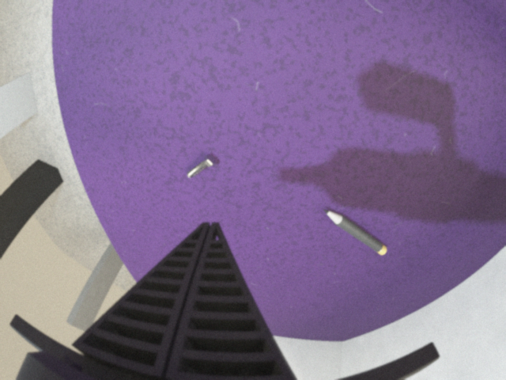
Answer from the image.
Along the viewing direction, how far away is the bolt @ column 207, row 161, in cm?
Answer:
It's 15.7 cm away.
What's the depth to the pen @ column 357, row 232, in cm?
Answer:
The pen @ column 357, row 232 sits about 17.7 cm away.
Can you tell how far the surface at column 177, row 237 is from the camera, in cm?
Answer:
Depth: 25.6 cm.
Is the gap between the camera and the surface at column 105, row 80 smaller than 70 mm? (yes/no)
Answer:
No
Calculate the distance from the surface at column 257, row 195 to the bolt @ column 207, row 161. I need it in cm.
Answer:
approx 5.3 cm
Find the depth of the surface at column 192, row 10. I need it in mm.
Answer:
Somewhere near 93 mm.
